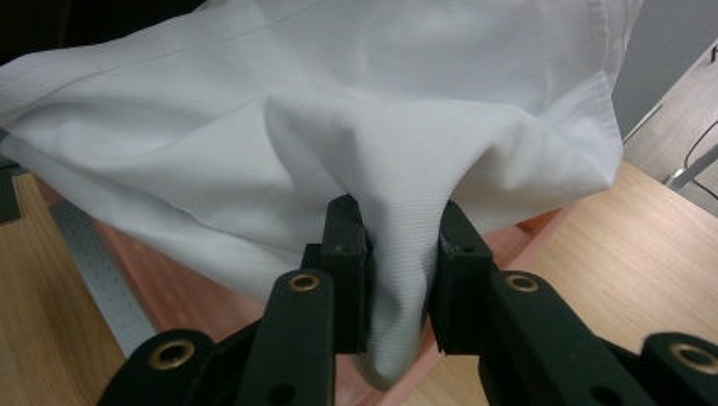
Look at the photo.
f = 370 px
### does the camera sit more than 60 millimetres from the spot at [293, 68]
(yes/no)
yes

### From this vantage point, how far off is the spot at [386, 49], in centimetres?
13.2 centimetres

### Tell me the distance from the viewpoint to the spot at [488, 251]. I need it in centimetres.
7.4 centimetres

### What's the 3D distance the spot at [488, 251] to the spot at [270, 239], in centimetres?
6.4 centimetres

